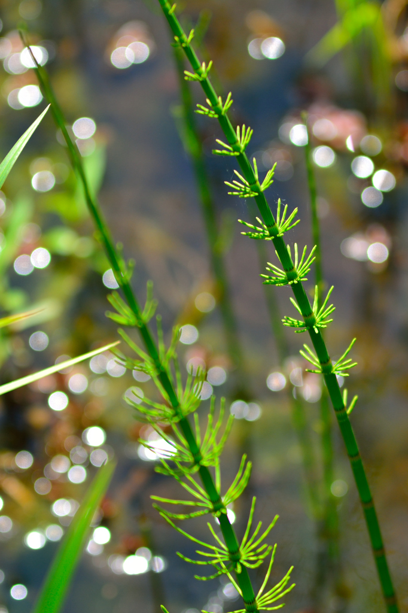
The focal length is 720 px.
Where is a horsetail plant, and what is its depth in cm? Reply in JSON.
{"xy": [300, 296], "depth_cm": 28.9}
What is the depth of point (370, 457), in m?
0.554
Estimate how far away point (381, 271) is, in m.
0.670
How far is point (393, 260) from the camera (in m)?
0.673
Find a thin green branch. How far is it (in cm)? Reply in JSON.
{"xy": [207, 208], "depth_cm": 57.0}
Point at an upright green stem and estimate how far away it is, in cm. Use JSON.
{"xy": [324, 400], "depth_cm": 43.0}
